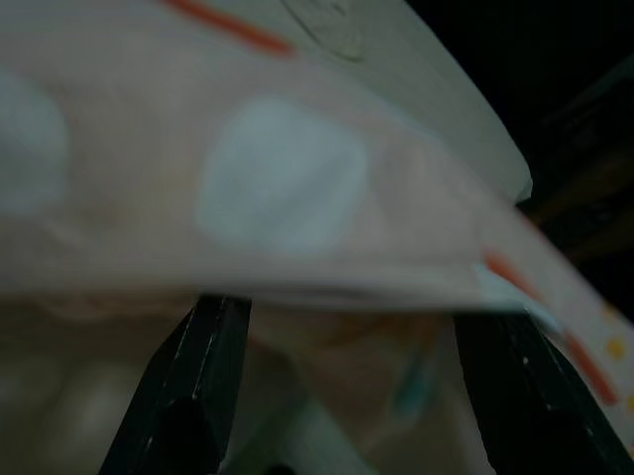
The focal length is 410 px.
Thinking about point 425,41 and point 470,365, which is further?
point 425,41

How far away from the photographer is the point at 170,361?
72mm

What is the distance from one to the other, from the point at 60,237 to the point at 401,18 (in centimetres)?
95.4

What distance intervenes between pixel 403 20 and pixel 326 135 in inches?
35.93

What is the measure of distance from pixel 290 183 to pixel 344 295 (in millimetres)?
31

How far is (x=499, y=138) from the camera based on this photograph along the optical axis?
2.931 ft

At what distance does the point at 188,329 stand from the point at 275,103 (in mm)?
60

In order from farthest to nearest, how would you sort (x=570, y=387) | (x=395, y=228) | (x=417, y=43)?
1. (x=417, y=43)
2. (x=395, y=228)
3. (x=570, y=387)

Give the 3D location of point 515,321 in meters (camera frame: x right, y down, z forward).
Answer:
(0.037, 0.017, 0.077)

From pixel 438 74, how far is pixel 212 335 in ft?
3.031

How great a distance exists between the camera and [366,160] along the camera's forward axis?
0.103 metres

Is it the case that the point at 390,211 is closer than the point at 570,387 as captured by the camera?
No

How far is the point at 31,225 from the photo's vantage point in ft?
0.274

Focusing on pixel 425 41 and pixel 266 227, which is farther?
pixel 425 41

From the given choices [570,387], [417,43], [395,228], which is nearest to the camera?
[570,387]

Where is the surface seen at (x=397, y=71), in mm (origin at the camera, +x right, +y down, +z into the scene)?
(156, -329, 841)

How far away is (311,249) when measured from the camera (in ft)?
0.274

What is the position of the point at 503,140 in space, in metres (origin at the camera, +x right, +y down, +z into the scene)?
(0.401, -0.200, 0.896)

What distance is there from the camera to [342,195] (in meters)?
0.096

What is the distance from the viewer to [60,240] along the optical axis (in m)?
0.083

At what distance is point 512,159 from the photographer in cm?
89.0

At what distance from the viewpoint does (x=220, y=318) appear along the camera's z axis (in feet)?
0.264

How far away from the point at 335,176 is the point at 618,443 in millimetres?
71
